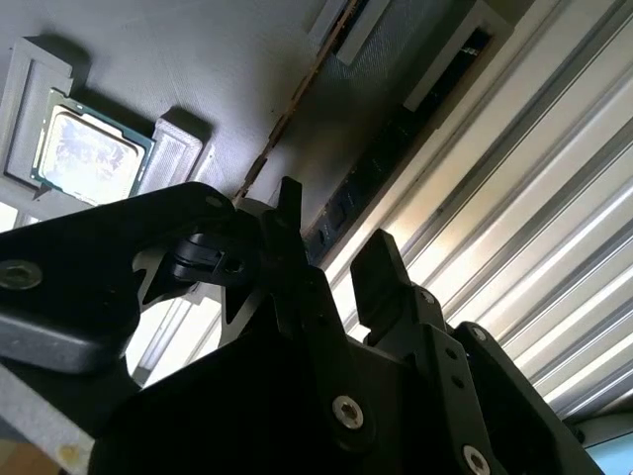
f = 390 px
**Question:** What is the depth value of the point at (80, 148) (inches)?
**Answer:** 5.5in

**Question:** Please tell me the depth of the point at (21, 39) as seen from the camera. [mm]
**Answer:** 125mm

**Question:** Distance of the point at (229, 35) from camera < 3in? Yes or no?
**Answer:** No

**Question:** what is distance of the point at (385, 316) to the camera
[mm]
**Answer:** 120mm

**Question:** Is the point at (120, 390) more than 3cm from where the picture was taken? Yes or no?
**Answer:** Yes

